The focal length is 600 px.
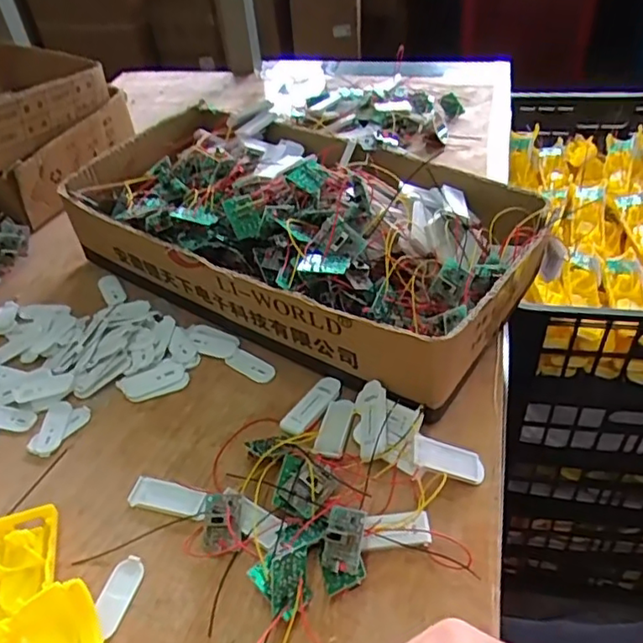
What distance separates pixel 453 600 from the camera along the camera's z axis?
0.346m

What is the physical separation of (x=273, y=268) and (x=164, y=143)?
0.273 m

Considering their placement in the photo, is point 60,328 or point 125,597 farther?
point 60,328

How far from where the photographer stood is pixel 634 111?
1.046 metres

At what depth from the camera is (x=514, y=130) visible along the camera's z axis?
1091mm

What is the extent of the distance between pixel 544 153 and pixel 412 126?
0.391 metres

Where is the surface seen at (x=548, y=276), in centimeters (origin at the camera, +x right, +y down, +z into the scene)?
(21.0, -4.2, 55.1)

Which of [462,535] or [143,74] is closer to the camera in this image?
[462,535]

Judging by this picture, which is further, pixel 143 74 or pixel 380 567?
pixel 143 74

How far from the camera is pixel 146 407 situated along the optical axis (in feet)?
1.549

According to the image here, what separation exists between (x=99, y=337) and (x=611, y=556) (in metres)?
0.896

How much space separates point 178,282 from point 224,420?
5.53 inches

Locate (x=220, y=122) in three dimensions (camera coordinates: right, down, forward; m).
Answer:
(-0.114, -0.224, 0.673)

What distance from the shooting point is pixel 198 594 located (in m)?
0.358

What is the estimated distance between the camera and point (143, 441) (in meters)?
0.448

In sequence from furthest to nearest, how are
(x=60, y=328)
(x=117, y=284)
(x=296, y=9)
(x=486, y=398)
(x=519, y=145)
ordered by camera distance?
(x=296, y=9), (x=519, y=145), (x=117, y=284), (x=60, y=328), (x=486, y=398)

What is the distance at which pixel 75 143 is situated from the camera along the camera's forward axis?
689mm

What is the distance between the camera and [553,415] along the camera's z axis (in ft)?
2.515

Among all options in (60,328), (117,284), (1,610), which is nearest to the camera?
(1,610)

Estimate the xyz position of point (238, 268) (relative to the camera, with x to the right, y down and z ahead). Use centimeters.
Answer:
(-6.8, -4.4, 49.4)

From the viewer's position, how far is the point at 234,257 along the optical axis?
49.4 centimetres

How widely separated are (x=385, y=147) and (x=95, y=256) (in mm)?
314

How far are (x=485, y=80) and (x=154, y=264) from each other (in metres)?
0.623
